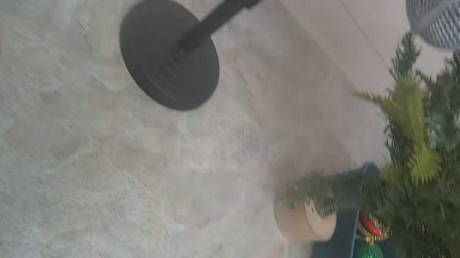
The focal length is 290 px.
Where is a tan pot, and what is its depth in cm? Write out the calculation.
Position in the image: (302, 226)
Endpoints: (275, 217), (335, 225)
Apparent size = sqrt((335 - 275)^2 + (225 - 217)^2) = 61 px
True size ≈ 7.9 cm
Distance from the camera = focal length * true size / apparent size = 290 * 7.9 / 61 = 37.6 cm
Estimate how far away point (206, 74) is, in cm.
32.6
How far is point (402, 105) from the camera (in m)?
0.23
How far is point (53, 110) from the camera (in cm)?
22.2
